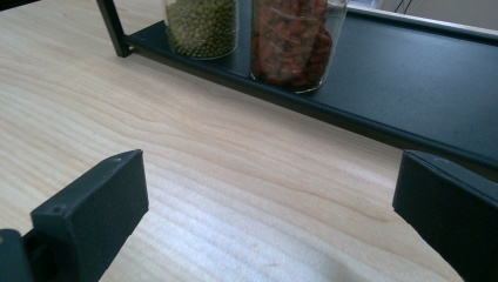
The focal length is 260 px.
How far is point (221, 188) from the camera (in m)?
0.144
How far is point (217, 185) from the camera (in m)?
0.146
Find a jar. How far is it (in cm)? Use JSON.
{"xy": [296, 25], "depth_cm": 16.7}
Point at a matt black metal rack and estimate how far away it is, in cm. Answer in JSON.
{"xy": [409, 91], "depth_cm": 19.7}
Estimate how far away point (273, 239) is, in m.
0.125
